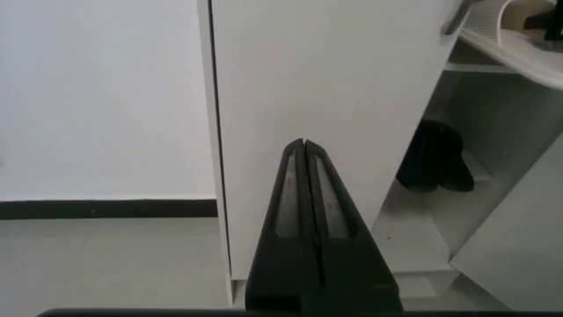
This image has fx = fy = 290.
Estimate how far from the lens pixel (297, 49) is.
Options: 37 centimetres | 20 centimetres | 11 centimetres | 67 centimetres
Answer:
11 centimetres
Find the distance between pixel (294, 105) and the camera.
Options: 23 centimetres | 13 centimetres
Answer:
13 centimetres
In this picture, how far from the camera is pixel (230, 22)?
Options: 24 centimetres | 16 centimetres | 7 centimetres | 10 centimetres
Answer:
10 centimetres
Seen from the camera, which is farther off, pixel (425, 69) or pixel (247, 167)?
Options: pixel (425, 69) | pixel (247, 167)
Answer:
pixel (247, 167)
